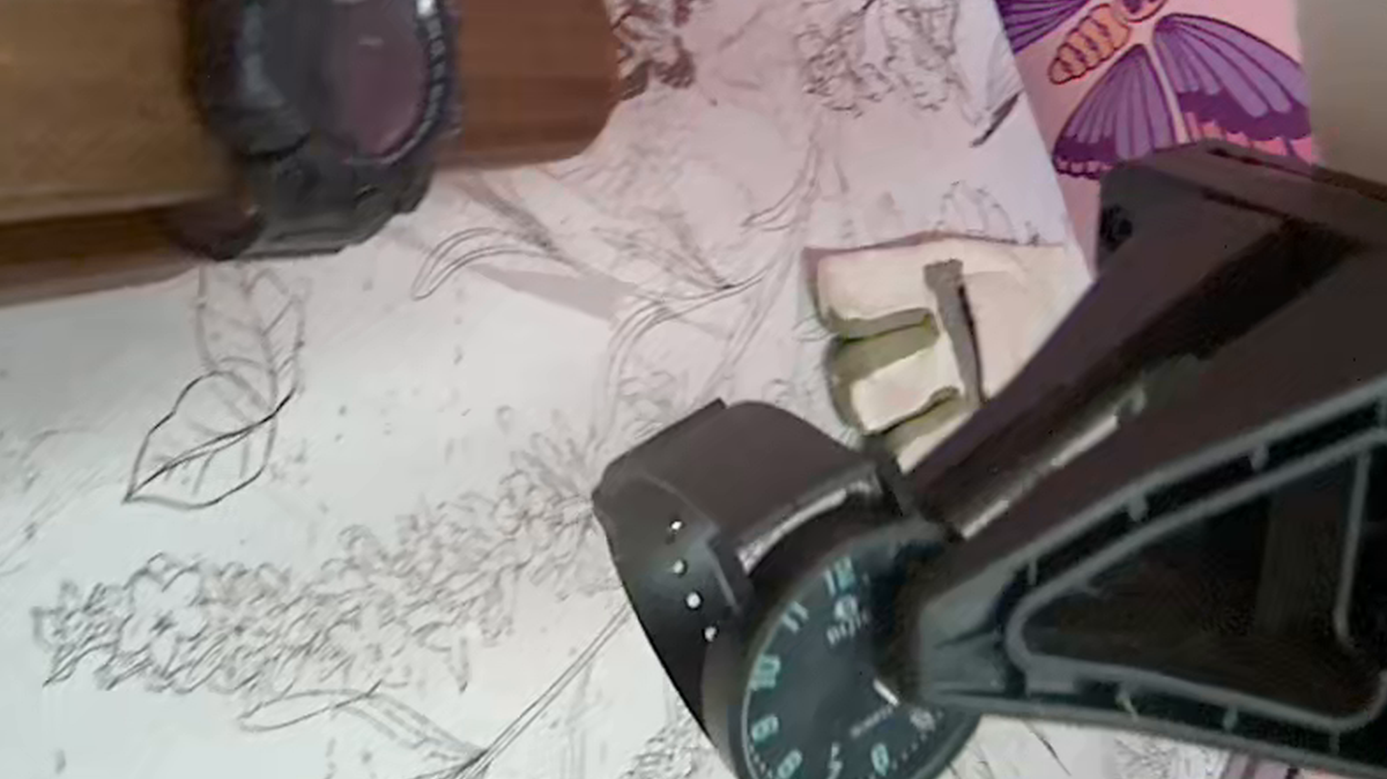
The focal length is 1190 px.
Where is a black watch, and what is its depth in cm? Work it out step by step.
Pixel: (321, 29)
Edge pixels: (194, 60), (452, 48)
Apparent size = √((452 - 194)² + (60 - 48)²) = 258 px
True size ≈ 4.6 cm
Depth = focal length · true size / apparent size = 1190 · 4.6 / 258 = 21.2 cm
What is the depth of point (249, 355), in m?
0.28
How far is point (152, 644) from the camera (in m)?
0.25
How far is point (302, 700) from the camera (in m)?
0.27
